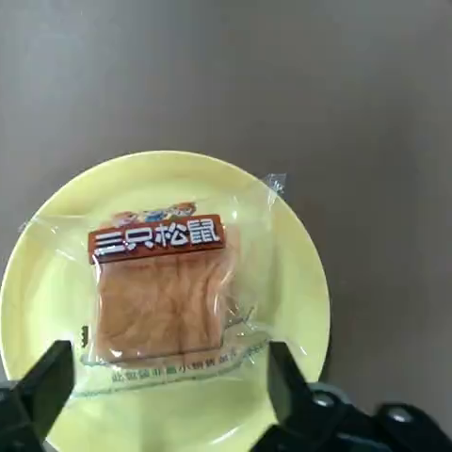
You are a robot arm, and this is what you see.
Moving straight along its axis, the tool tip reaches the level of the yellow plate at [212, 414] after five centimetres.
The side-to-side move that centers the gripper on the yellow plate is two centimetres to the right.
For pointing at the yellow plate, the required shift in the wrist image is down.
